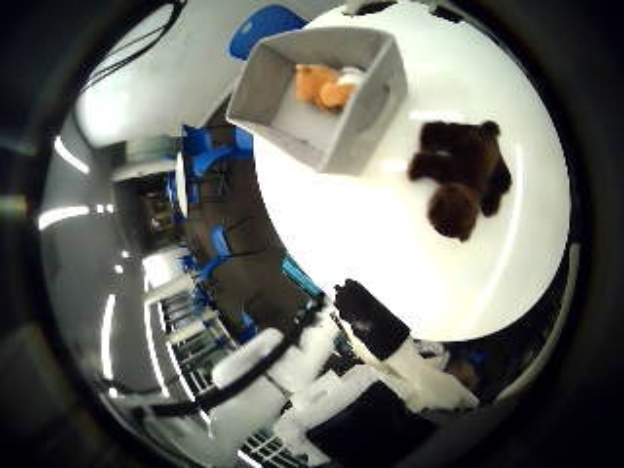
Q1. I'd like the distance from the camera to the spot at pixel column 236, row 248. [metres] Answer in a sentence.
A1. The spot at pixel column 236, row 248 lies at roughly 2.63 meters from the camera.

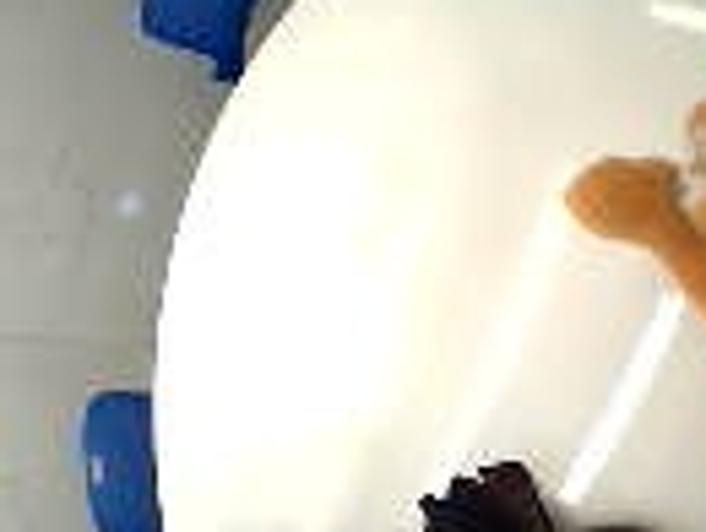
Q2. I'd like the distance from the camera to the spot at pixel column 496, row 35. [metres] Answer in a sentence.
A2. The spot at pixel column 496, row 35 lies at roughly 0.23 meters from the camera.

